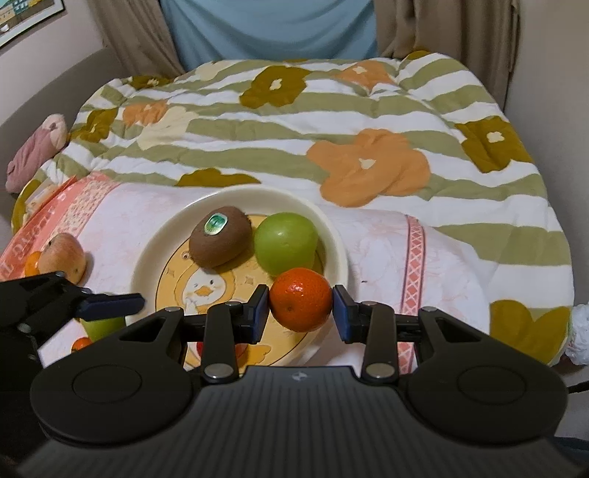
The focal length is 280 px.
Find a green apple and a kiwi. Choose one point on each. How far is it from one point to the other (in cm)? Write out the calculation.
Green apple: pixel (285, 243), depth ≈ 20.6 cm
Kiwi: pixel (220, 241), depth ≈ 23.2 cm
Gap across the image ≈ 5.8 cm
Depth gap = 23.2 − 20.6 = 2.6 cm
Distance = √(gap across the image² + depth gap²) = √(5.8² + 2.6²) = 6.4 cm
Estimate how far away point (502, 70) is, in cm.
79.2
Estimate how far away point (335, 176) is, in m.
0.576
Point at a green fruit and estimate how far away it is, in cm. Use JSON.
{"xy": [101, 327], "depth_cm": 18.6}
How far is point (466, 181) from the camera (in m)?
0.501
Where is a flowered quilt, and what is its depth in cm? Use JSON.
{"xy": [331, 129], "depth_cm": 67.2}
